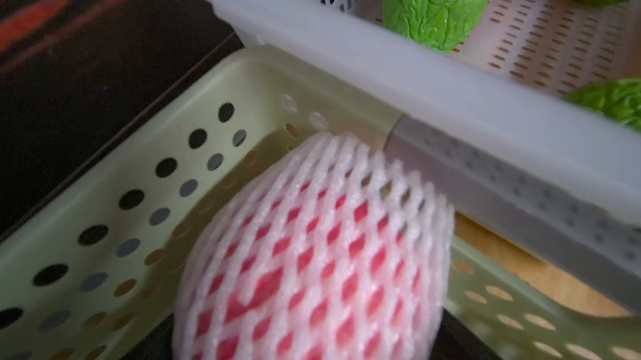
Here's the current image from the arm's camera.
The sideways and vertical offset from the gripper's axis to the pale green basket at (94,224) is 7 cm left and 4 cm up.
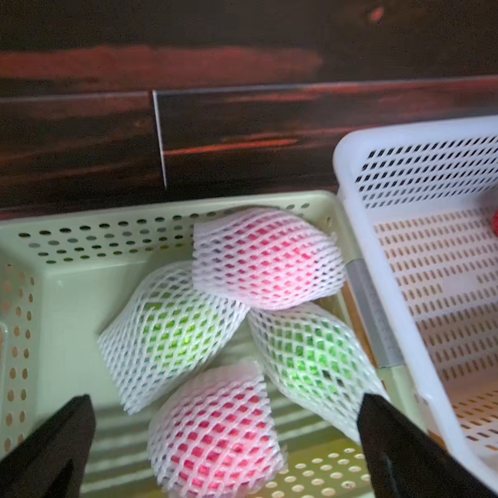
The sideways and vertical offset from the gripper's axis to the green basket at (72,225) is 11 cm left and 1 cm up.
